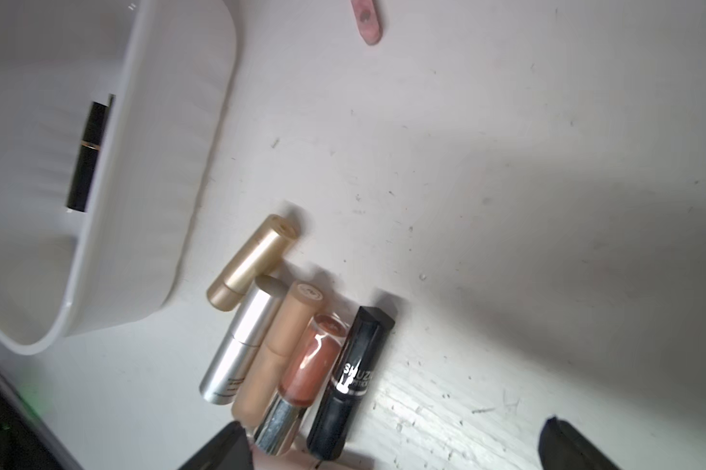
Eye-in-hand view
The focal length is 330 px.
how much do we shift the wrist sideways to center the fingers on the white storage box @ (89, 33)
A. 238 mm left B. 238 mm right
A. 238 mm left
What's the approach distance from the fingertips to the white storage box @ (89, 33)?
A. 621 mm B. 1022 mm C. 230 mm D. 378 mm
C. 230 mm
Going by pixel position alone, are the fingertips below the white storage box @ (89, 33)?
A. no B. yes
B. yes
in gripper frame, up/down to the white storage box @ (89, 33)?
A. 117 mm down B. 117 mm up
B. 117 mm up
